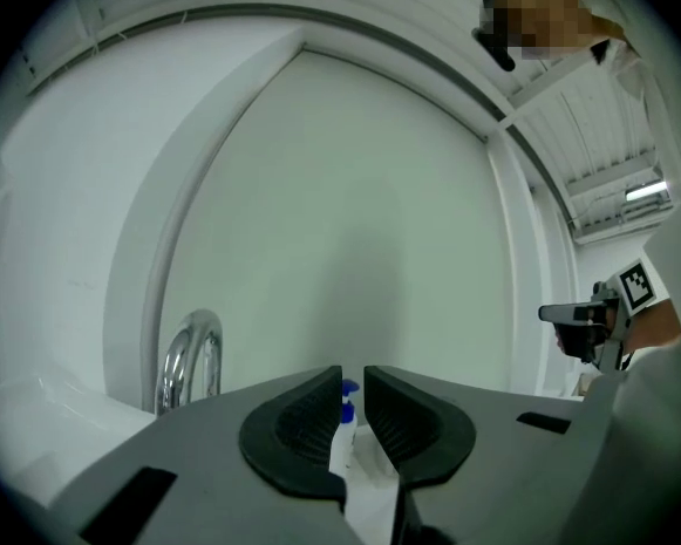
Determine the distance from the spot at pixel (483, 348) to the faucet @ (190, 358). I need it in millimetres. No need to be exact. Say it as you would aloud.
Nine hundred six millimetres.

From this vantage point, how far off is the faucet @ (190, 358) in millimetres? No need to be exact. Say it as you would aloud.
Eighty-seven millimetres.

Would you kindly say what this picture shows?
It shows a wide-angle view from a gripper with black fingers, facing a pale panel in a white room, with a shiny curved metal fixture on the left and part of a person on the right.

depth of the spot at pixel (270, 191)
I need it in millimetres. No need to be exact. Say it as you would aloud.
Four hundred thirty-six millimetres.

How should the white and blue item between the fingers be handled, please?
Grip it gently and keep it upright.

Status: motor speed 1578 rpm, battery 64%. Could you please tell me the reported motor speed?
1578 rpm

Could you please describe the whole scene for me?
A fisheye view shows a white-walled space with a large, pale, blank panel and a curved chrome fixture at the lower left. Black gripper fingers are at the bottom, with a small white and blue object visible between them. On the right, a person is partly visible along with a handheld device bearing a black-and-white square marker, beneath a white ceiling with a bright light.

